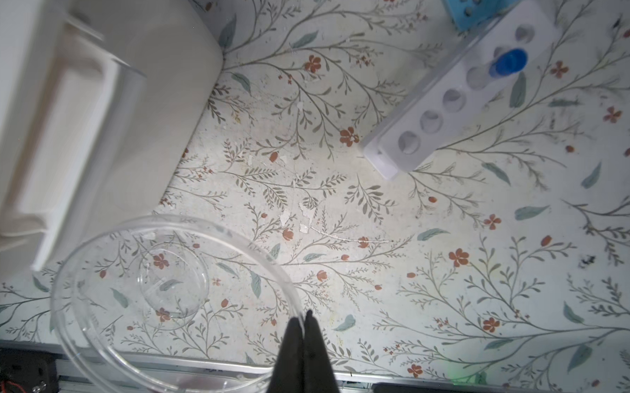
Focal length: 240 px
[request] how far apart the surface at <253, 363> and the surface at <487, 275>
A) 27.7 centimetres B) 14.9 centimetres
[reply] A
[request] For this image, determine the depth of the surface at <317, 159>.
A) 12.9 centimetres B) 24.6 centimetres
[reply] B
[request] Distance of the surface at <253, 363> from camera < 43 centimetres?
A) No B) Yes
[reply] B
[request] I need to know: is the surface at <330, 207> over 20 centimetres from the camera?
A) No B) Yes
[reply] B
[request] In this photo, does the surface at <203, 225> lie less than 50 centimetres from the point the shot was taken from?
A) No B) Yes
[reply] B
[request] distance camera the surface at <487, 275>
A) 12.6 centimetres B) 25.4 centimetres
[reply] B
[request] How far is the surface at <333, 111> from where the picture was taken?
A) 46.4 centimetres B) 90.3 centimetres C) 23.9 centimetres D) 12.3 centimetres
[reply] C
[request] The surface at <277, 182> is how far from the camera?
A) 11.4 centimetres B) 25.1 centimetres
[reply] B
